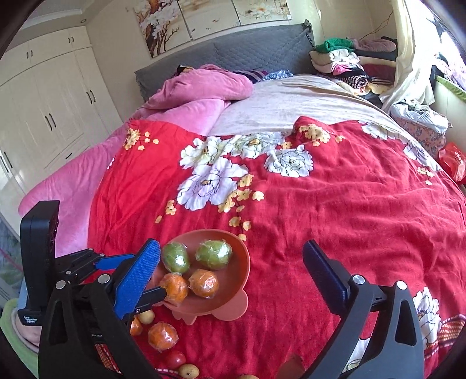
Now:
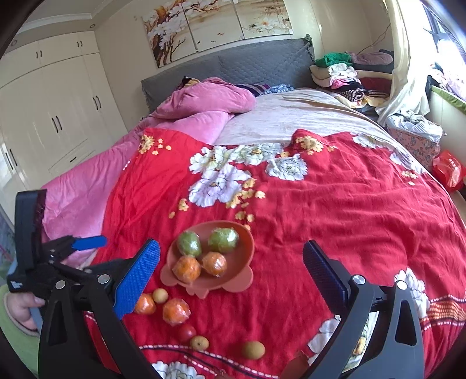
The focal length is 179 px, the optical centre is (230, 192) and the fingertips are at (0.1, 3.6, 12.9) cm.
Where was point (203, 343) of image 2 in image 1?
[192, 373]
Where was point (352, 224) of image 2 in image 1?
[368, 235]
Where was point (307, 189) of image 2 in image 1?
[314, 189]
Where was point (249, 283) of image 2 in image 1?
[244, 311]
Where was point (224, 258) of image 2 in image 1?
[214, 278]
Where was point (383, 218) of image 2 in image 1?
[403, 227]
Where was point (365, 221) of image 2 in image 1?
[384, 232]
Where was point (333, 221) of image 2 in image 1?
[346, 231]
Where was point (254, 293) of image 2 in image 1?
[250, 321]
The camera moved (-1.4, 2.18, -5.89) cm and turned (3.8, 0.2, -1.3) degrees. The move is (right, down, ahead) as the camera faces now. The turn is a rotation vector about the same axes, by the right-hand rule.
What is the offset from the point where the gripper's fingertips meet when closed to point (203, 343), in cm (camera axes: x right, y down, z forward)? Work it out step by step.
Match in image 1: (192, 373)
Lens distortion: too large to triangulate
Depth ≈ 16.5 cm
Right of the camera ≈ -3.5 cm
Down from the camera ≈ 19.4 cm
Offset = (right, down, depth) - fingertips = (-3.5, 19.4, 16.5) - (0.1, 3.6, 12.9) = (-3.6, 15.8, 3.6) cm
Would closing now pinch that exact spot? no
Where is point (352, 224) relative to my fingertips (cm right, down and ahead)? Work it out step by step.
Match in image 1: (368, 235)
Lens distortion: too large to triangulate
Depth ≈ 23.3 cm
Right of the camera ≈ 19.3 cm
Down from the camera ≈ 5.2 cm
Offset = (right, down, depth) - fingertips = (19.3, 5.2, 23.3) - (0.1, 3.6, 12.9) = (19.2, 1.6, 10.4) cm
Would closing now pinch that exact spot? no
